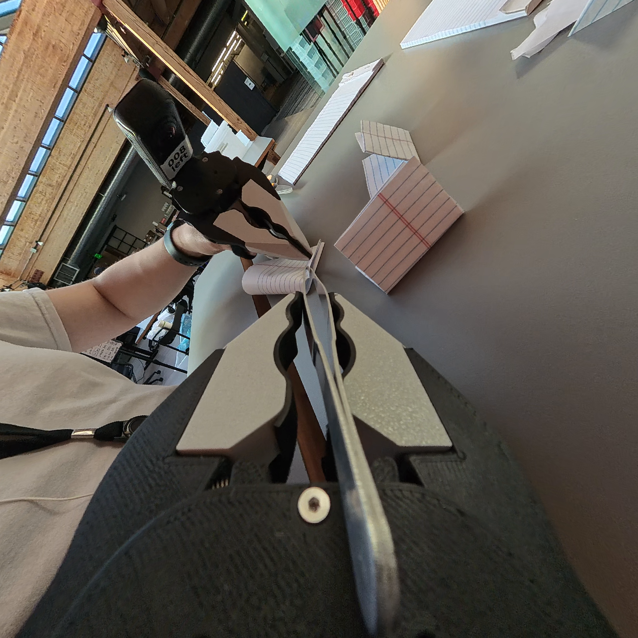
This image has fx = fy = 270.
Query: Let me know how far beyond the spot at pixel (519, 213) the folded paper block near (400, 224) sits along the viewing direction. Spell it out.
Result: three centimetres
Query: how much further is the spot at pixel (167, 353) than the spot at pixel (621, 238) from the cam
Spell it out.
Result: three hundred seventy-six centimetres
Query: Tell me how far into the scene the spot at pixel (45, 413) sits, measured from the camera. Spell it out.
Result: twenty-three centimetres
